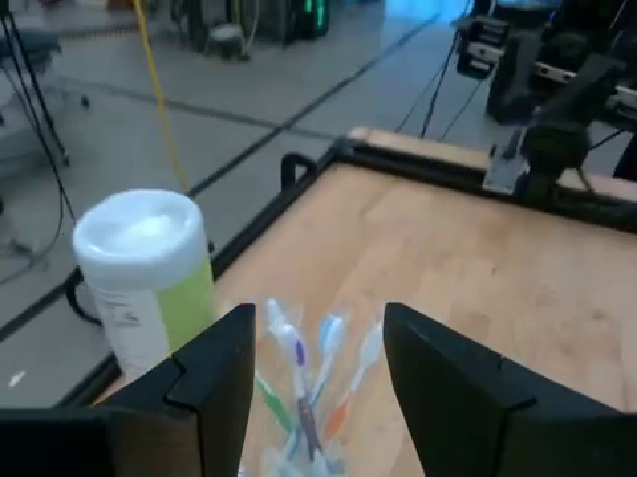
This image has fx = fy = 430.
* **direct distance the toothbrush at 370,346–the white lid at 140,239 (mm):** 301
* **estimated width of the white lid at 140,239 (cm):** 9.8
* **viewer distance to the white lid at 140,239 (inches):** 13.0
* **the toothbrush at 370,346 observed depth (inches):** 19.7
